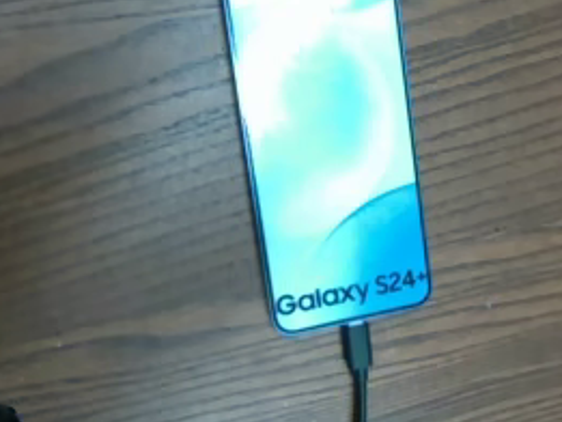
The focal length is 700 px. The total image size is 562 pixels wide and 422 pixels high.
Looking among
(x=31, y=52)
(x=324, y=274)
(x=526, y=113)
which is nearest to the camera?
(x=31, y=52)

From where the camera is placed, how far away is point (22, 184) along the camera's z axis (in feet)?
0.951

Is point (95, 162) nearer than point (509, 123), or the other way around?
point (95, 162)

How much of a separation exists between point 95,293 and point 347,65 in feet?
0.467

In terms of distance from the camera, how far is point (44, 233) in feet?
0.963

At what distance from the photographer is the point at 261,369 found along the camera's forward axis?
1.041 ft

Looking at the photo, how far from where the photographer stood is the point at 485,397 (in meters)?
0.342

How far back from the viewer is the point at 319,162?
30.4cm

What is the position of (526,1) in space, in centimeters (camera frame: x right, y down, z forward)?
(11.8, -10.1, 32.3)

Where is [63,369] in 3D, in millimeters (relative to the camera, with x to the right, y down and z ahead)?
(-88, 65, 300)

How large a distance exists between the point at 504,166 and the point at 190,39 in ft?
0.517

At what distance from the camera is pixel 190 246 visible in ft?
1.002

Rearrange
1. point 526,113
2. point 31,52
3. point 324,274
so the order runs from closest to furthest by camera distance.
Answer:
1. point 31,52
2. point 324,274
3. point 526,113

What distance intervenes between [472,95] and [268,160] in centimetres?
10.4

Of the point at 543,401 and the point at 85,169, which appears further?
the point at 543,401

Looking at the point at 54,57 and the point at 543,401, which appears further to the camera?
the point at 543,401

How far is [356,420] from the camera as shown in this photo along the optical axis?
0.327 metres

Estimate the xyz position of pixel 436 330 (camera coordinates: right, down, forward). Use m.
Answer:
(0.075, 0.058, 0.333)

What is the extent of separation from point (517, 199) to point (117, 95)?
0.627 feet

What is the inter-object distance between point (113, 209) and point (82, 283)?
0.106 ft

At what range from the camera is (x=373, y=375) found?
12.94 inches

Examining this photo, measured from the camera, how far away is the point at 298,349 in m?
0.320

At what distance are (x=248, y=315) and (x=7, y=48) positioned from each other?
145 mm
